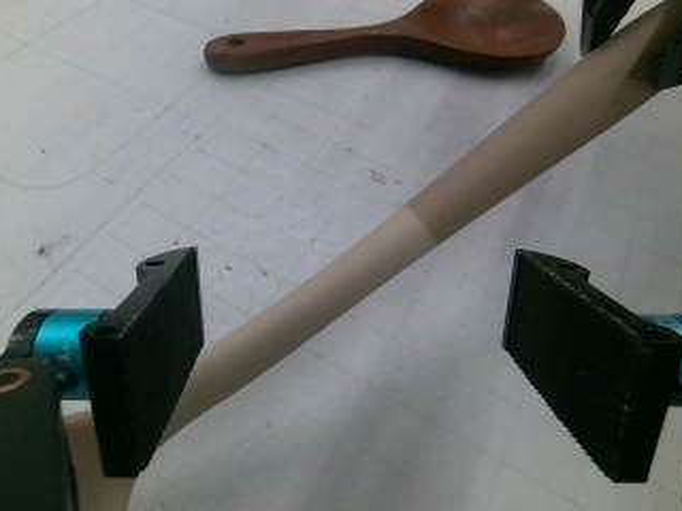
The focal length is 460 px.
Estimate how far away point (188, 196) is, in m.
0.204
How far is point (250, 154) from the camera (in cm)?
22.0
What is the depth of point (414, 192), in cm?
21.3
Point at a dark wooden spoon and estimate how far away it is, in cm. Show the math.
Position in the image: (388, 41)
Endpoints: (213, 38), (563, 35)
Span in the image = sqrt((563 - 213)**2 + (38 - 35)**2) = 350 px
True span ~ 20.2 cm
Depth = focal length * true span / span in the image = 460 * 20.2 / 350 = 26.5 cm
